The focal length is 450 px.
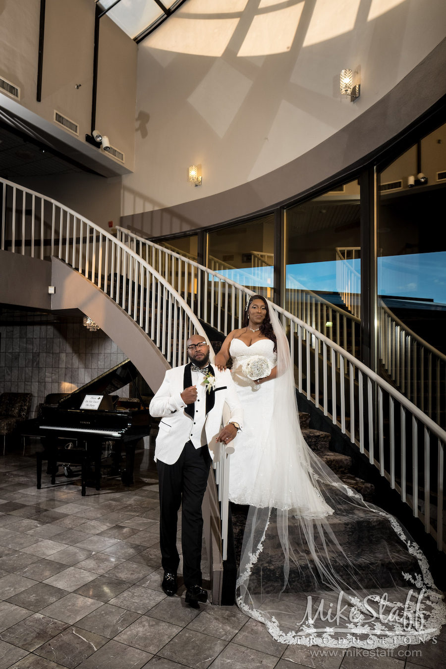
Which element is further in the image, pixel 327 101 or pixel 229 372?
pixel 327 101

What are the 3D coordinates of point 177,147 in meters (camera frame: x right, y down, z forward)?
(-0.89, -3.67, 8.88)

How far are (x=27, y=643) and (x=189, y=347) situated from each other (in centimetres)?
203

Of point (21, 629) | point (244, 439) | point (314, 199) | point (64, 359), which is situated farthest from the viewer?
point (64, 359)

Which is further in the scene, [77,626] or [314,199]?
[314,199]

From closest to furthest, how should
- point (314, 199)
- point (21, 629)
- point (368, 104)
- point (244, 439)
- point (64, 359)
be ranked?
point (21, 629) < point (244, 439) < point (368, 104) < point (314, 199) < point (64, 359)

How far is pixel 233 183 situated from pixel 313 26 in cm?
254

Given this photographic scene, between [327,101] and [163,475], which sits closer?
[163,475]

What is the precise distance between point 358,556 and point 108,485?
4.07m

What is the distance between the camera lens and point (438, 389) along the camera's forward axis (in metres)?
4.77

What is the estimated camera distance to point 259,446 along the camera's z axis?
3863mm

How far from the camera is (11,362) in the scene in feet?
36.7

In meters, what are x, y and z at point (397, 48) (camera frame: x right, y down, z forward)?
(1.95, -3.20, 5.05)

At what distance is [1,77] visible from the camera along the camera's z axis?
23.1 ft

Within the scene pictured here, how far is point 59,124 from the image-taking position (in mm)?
8062

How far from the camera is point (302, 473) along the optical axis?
12.3 ft

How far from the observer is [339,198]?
6109mm

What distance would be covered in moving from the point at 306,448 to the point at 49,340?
27.9 feet

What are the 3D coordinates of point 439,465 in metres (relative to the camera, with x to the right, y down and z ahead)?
(1.63, 0.98, 3.40)

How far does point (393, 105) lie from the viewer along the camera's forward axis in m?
4.90

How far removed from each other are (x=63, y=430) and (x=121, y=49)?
25.9ft

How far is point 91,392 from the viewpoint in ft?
22.9

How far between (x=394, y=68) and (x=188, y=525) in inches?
205
